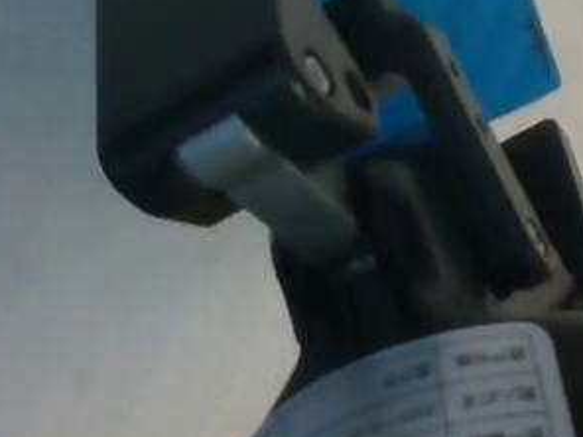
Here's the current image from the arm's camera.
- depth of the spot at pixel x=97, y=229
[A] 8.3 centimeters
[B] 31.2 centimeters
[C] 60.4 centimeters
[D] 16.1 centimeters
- B
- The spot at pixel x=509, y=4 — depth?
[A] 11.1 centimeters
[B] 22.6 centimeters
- B
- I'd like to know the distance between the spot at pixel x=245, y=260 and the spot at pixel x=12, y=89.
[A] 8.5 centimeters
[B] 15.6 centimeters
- A
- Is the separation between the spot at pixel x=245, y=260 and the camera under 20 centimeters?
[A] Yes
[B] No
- B
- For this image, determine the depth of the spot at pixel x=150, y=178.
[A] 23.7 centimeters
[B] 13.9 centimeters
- B
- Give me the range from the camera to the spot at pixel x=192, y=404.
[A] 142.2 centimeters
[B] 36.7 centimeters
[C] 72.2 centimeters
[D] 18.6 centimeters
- B
